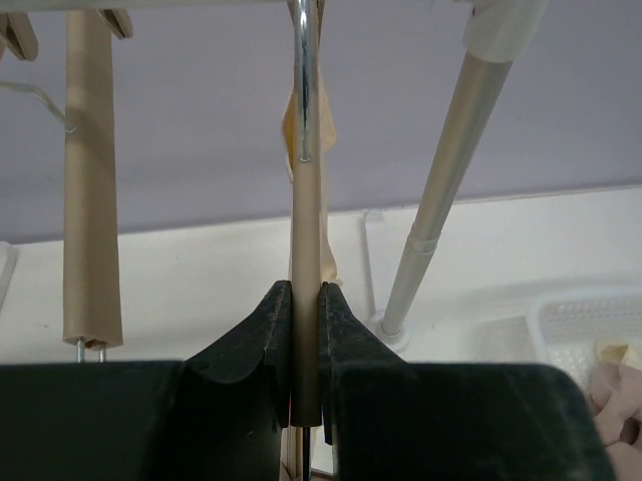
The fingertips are 37.3 centimetres off the table.
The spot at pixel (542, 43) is 26.6 centimetres above the table.
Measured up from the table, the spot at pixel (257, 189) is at 6.5 centimetres.
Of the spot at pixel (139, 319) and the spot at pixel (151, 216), the spot at pixel (151, 216) is higher.
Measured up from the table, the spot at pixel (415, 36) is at 28.1 centimetres.
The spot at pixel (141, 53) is 27.8 centimetres above the table.
